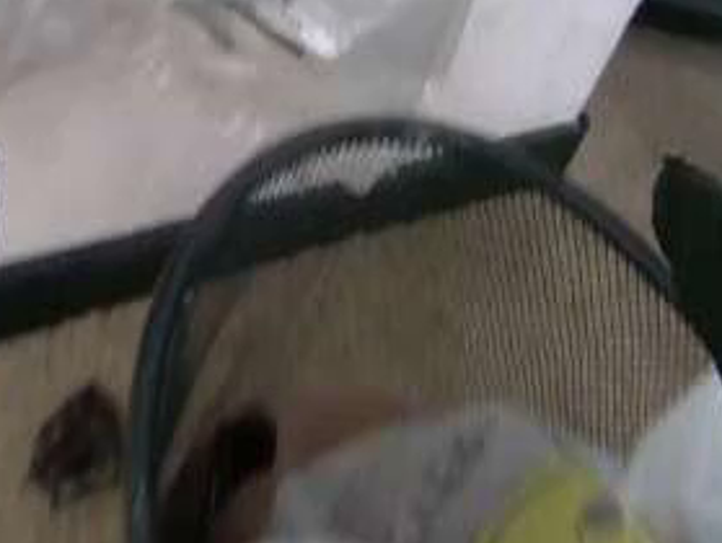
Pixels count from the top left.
For point column 197, row 65 versus point column 122, row 221, closer to the camera is point column 197, row 65.
Between point column 710, row 236 and point column 172, row 45, the one that lies farther from the camera is point column 172, row 45.
Point column 681, row 76 has a depth from the camera of 98 centimeters.
The real-world distance between point column 16, row 195 and point column 102, row 528 is approximately 15 centimeters.
The camera depth at point column 102, row 528 is 47 centimeters.
The camera depth at point column 16, row 195 is 44 centimeters.
